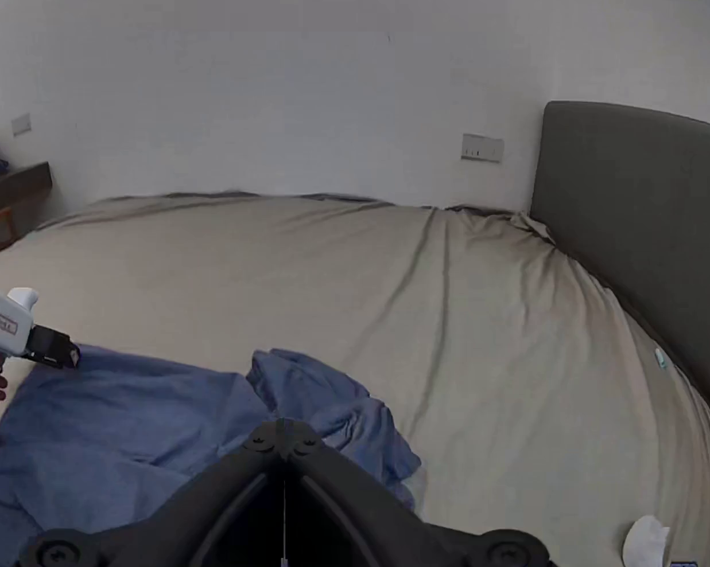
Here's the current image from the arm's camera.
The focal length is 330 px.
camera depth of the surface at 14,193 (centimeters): 86.5
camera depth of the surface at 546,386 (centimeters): 44.1
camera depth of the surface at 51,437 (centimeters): 24.4
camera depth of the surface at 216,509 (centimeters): 5.8
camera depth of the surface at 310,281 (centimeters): 65.4
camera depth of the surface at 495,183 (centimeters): 123.2
